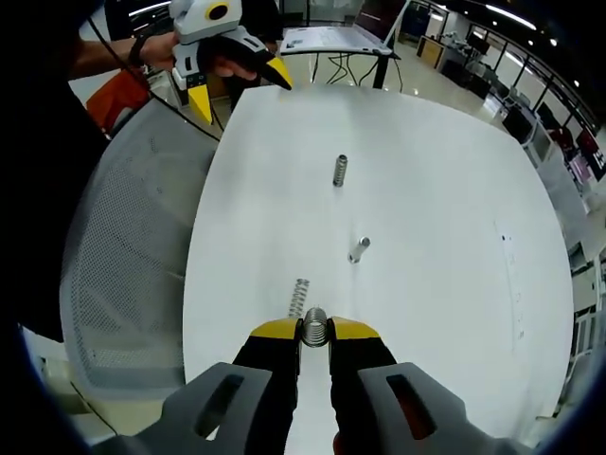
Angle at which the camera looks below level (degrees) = 65
